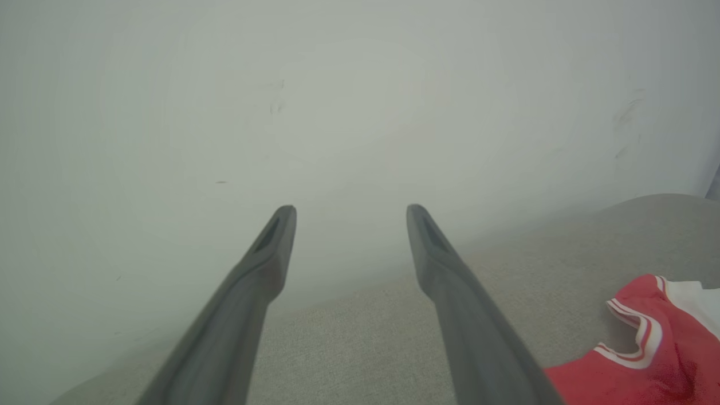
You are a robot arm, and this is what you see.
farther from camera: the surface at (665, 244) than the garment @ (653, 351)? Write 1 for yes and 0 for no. 1
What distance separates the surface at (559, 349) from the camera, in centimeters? approximately 28.1 cm
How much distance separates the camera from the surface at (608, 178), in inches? approximately 25.2 in
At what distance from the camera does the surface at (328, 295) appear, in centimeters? approximately 55.6 cm
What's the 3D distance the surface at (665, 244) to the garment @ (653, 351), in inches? approximately 9.5 in
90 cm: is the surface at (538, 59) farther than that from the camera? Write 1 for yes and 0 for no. 0
